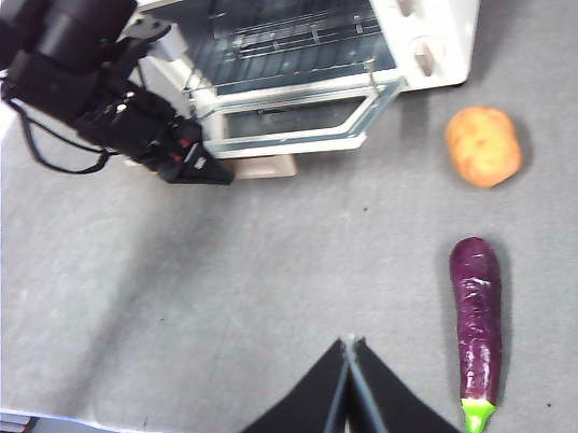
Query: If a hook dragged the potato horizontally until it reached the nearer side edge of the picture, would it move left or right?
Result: right
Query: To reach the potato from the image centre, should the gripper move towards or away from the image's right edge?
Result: towards
